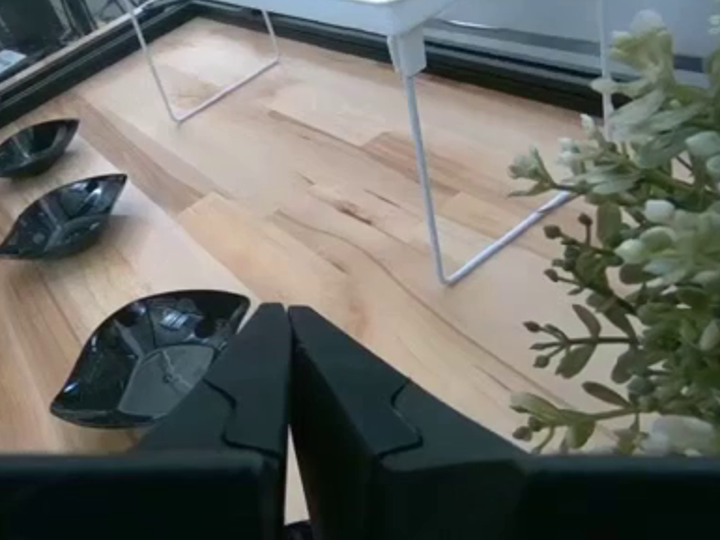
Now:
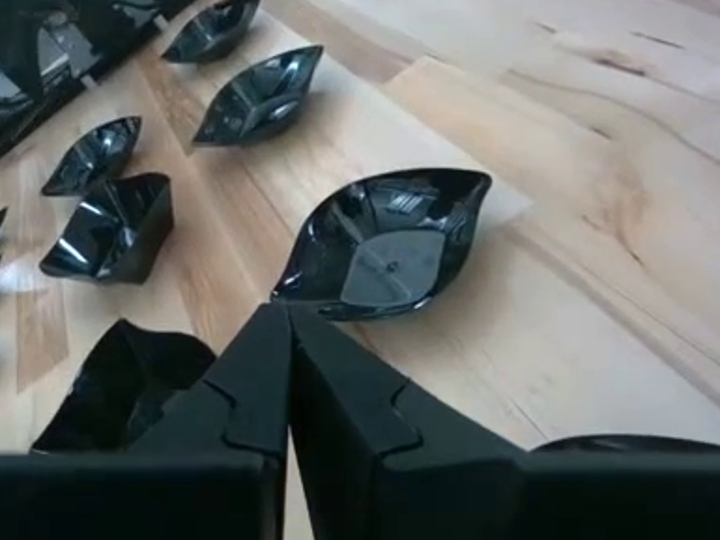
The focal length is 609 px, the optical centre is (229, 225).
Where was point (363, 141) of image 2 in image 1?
[155, 262]
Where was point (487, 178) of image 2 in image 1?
[247, 301]
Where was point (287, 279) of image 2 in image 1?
[66, 387]
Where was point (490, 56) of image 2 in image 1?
[263, 198]
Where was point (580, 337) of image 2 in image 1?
hidden
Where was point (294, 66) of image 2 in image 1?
[98, 191]
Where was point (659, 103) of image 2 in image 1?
[379, 247]
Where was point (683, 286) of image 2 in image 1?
hidden
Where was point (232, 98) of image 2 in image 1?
[38, 214]
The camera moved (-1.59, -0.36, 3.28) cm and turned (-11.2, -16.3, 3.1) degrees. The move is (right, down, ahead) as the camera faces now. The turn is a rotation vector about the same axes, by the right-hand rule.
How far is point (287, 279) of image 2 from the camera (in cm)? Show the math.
Same point in image 1: (66, 387)
Lens distortion: small
With the camera's turn undone = (66, 387) rotated by (11.2, 16.3, -3.1) degrees = (251, 264)
Parallax in x = 251 - 287 = -36 px
Pixels from centre = 251 - 229 = 22 px
Depth = (focal length * move right - pixels from centre * move ahead) / parallax = (609 * (-1.59) - 22 * 3.28) / (-36) = (-968.31 - 72.16) / (-36) = -1040.47 / (-36) = 28.9 cm
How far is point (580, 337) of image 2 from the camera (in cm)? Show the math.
Same point in image 1: hidden, so can't triangulate
Depth by eye ~ 22.3 cm
